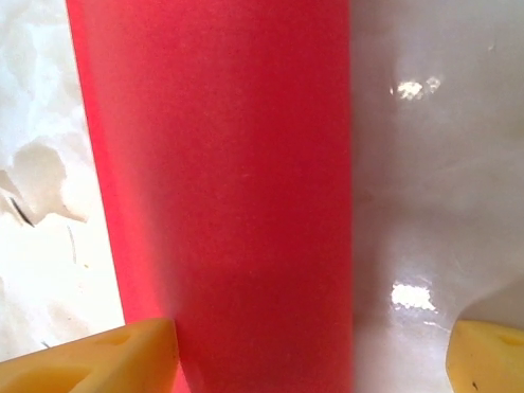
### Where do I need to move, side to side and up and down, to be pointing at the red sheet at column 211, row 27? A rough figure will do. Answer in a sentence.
Getting the TCP in line with the red sheet takes 17 mm left and 65 mm up.

